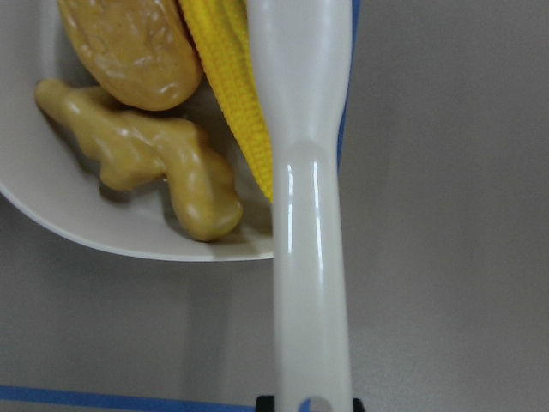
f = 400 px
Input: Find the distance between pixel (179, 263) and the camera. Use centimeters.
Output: The camera is 25.6 cm from pixel (179, 263).
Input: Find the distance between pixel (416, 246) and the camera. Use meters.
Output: Approximately 0.256 m.
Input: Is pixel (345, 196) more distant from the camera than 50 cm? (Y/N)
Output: N
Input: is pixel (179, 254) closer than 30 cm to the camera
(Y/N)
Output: Y
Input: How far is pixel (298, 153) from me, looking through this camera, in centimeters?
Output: I'd say 13.8 cm.
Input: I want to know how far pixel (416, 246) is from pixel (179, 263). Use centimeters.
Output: Somewhere around 15.3 cm.
